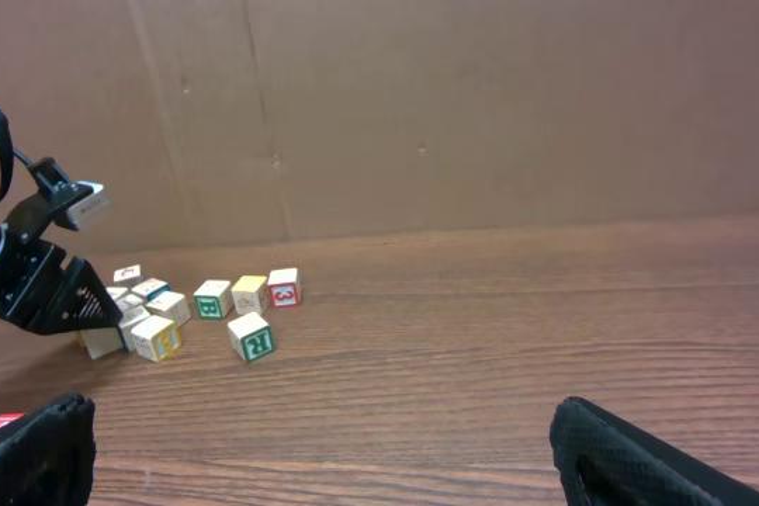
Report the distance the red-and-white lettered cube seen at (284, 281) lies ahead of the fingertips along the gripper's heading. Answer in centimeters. 35.4 cm
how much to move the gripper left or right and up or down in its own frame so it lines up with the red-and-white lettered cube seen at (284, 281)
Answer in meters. left: 0.055 m, down: 0.159 m
